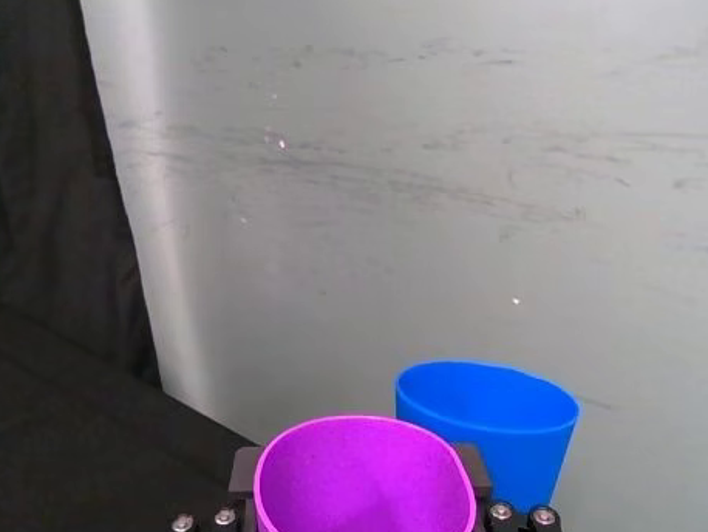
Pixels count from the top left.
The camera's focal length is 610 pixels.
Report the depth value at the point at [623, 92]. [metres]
0.524 m

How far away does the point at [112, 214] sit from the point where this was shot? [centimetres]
88.4 cm

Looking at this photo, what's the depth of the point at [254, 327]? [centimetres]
92.8 cm

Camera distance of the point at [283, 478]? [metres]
0.157 m

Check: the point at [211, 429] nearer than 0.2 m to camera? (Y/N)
N

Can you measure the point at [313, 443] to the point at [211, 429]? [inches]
14.6 in

